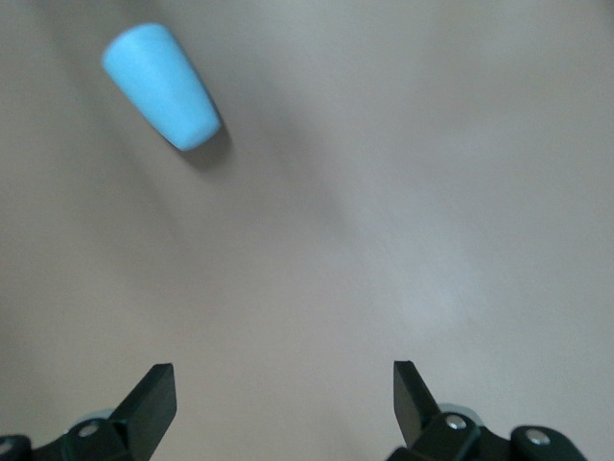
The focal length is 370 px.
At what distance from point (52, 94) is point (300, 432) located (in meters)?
0.502

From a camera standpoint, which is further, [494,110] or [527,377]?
[527,377]

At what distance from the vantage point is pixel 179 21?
406 millimetres

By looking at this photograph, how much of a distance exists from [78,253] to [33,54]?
0.234 meters

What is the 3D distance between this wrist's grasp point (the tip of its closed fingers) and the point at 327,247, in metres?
0.265

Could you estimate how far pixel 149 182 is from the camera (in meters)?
0.434

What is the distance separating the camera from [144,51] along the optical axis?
13.87 inches

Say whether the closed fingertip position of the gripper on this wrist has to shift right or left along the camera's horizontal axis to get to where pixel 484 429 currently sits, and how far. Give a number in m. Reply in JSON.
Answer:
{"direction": "right", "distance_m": 0.062}

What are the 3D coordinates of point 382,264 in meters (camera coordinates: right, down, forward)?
(0.083, 0.037, 0.421)

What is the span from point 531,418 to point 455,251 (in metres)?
0.218

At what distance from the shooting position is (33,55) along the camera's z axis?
1.385 feet

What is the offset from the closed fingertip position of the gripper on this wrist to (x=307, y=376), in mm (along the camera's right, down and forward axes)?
(9, 115, 283)

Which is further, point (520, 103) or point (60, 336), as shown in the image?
point (60, 336)

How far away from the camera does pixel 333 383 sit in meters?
0.445

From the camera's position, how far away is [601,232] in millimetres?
392

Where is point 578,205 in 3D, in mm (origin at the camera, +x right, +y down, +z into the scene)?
(287, -29, 391)

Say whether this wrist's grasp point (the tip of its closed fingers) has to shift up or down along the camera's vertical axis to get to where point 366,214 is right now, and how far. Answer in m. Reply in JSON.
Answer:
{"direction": "up", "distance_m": 0.079}

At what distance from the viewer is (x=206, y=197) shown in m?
0.429

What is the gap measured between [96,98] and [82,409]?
394mm

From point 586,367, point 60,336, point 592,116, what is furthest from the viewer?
point 60,336

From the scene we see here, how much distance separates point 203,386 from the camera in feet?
1.514

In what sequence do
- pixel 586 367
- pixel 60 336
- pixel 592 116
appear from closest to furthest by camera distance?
pixel 592 116
pixel 586 367
pixel 60 336

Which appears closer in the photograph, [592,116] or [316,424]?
[592,116]

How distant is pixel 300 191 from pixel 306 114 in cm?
8.4

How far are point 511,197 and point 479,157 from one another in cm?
5.6

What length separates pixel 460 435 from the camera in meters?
0.097

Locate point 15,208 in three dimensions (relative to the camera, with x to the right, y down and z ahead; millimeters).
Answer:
(-362, -29, 454)
